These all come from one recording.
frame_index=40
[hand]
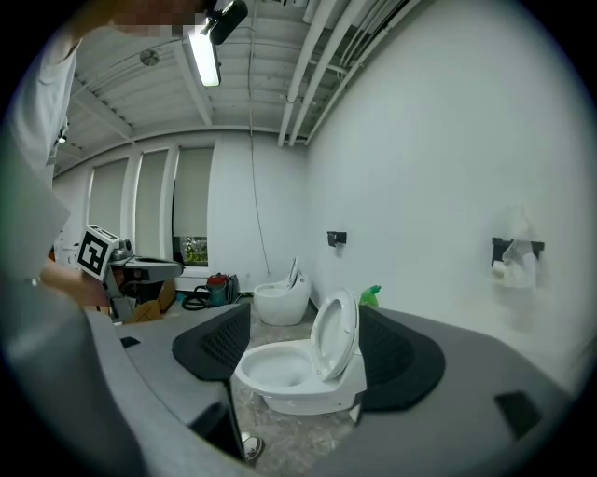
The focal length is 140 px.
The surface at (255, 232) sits 215 cm from the camera.
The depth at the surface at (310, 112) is 179 cm.
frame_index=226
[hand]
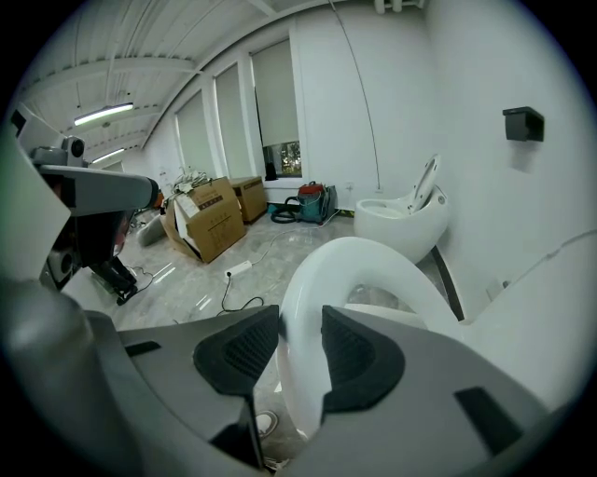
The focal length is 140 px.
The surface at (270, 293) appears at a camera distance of 89 cm.
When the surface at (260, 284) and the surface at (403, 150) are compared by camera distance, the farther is the surface at (403, 150).
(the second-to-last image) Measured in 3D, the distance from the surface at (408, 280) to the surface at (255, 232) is 202 cm.
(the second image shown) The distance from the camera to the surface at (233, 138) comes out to 204 cm.
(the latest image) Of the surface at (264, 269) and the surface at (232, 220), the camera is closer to the surface at (264, 269).
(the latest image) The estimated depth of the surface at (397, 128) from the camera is 103 cm.
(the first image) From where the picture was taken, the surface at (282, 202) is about 222 cm away.
